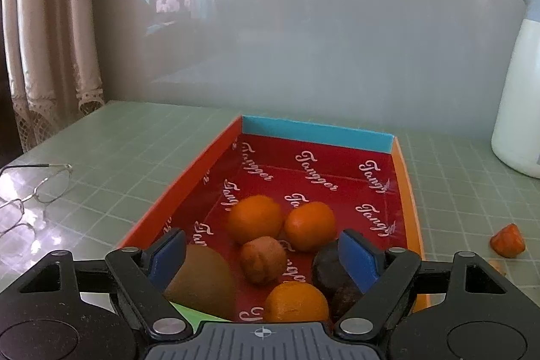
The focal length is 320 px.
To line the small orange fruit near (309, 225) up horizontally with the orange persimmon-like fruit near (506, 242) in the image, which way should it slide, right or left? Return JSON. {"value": "right"}
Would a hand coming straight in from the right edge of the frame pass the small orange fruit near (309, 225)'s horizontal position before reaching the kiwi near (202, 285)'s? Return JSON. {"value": "yes"}
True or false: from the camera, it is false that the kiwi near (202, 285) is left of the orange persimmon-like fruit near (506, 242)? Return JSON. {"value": "false"}
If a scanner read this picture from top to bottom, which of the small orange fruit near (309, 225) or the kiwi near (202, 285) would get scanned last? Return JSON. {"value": "the kiwi"}
